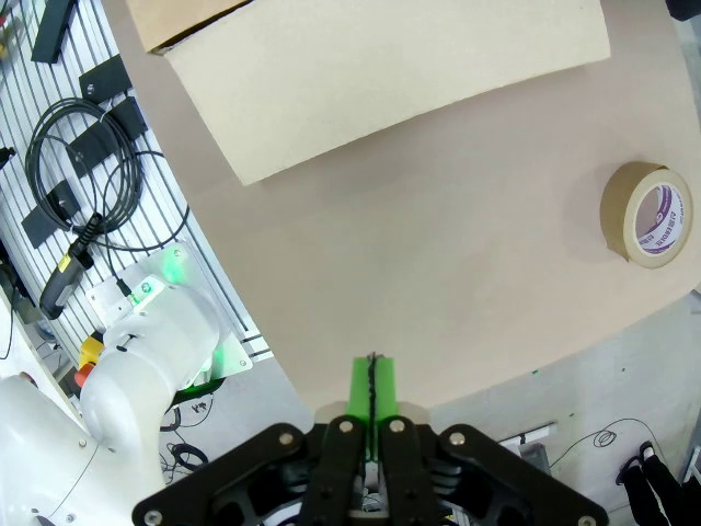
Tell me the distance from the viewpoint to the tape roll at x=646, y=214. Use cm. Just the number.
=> 36.4
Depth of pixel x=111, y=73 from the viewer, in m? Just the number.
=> 0.442
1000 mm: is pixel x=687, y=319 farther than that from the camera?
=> yep
